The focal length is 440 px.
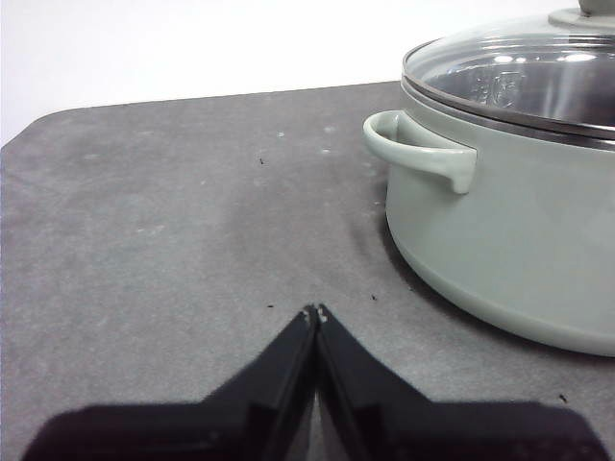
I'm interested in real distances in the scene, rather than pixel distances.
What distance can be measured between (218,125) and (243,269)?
34.6cm

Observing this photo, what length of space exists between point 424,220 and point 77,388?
22.8 cm

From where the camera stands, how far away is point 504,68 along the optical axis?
13.81 inches

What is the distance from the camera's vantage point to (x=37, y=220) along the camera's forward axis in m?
0.420

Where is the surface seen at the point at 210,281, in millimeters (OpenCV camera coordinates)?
(-79, 39, 332)

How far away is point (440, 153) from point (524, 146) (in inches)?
1.46

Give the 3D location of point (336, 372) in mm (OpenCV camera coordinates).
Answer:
(5, 29, 89)

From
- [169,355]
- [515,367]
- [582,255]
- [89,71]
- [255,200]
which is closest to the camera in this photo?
[582,255]

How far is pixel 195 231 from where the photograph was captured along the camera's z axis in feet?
1.287

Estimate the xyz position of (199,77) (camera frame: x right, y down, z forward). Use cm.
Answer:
(-19.3, -25.8, 73.3)

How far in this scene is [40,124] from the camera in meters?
0.670

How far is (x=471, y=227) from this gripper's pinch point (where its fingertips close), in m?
0.136

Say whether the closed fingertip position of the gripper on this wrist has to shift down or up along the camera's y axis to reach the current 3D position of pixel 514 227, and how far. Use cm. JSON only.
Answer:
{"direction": "up", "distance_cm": 2.9}

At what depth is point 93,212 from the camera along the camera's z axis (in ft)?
1.406

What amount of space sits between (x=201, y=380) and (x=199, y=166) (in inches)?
12.10

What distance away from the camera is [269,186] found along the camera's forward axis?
45.8 centimetres

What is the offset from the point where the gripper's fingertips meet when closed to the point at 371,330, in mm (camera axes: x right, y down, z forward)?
(37, 38, 150)

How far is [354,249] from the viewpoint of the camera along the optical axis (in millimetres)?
358

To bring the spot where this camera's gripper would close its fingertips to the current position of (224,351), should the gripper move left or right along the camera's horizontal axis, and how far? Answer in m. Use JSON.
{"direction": "left", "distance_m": 0.057}

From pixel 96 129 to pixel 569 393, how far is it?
0.647m

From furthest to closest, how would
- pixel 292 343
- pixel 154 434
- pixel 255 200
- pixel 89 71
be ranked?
pixel 89 71 > pixel 255 200 > pixel 292 343 > pixel 154 434

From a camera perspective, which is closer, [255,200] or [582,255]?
[582,255]

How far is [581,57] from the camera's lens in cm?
34.6

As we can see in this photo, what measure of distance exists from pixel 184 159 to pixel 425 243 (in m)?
0.353

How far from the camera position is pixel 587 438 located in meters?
0.052

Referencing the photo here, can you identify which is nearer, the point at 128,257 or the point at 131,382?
the point at 131,382

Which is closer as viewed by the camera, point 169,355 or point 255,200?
point 169,355
